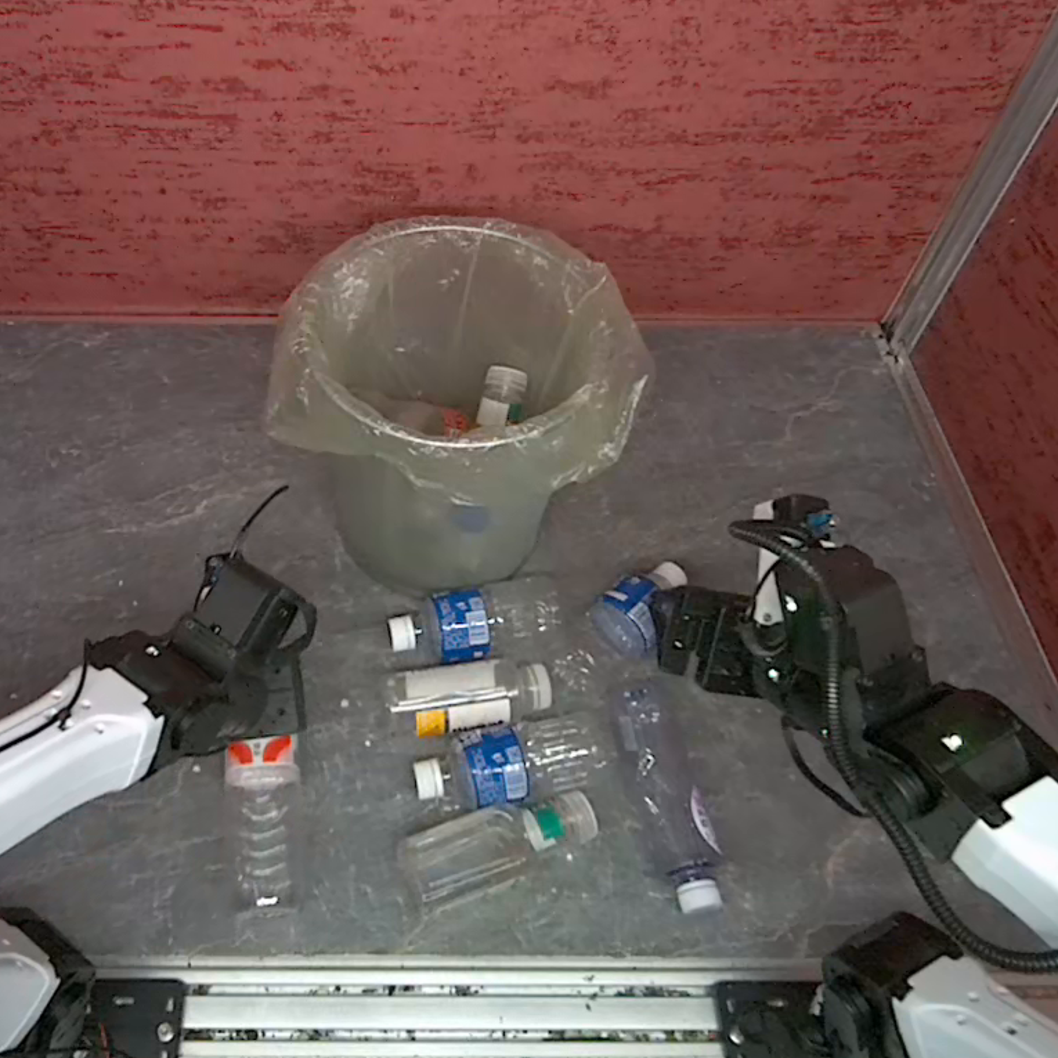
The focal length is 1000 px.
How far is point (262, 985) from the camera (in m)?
0.793
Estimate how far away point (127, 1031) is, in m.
0.757
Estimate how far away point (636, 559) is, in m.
1.028
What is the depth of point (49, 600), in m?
1.002
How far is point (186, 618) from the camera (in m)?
0.692
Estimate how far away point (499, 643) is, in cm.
92.2
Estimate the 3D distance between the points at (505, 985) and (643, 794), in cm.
19.2
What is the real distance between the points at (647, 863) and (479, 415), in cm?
42.9
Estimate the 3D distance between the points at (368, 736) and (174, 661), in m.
0.330
